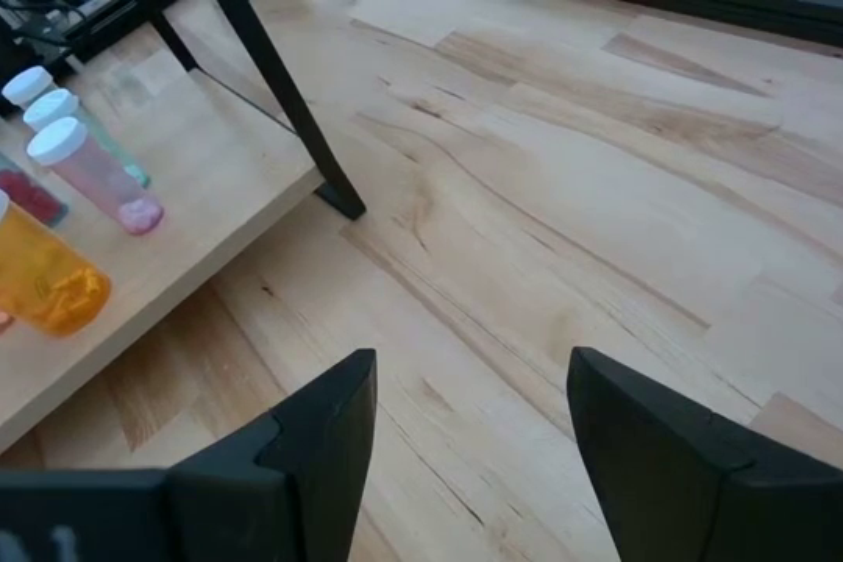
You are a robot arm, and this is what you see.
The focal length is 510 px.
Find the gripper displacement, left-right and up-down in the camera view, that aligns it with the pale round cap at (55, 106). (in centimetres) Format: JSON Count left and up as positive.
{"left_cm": 19.9, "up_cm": 4.9}
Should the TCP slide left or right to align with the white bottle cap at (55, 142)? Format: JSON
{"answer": "left"}
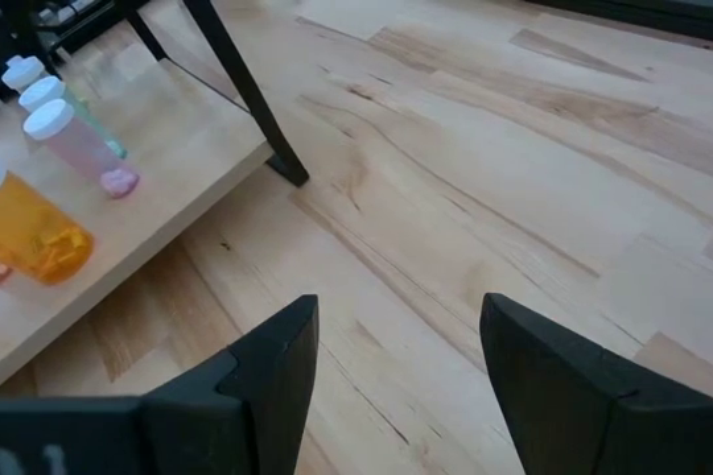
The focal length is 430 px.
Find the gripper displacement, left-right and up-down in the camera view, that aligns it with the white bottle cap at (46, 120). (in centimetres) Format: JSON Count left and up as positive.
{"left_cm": 18.2, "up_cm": 3.4}
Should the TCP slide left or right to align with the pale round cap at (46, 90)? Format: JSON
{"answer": "left"}
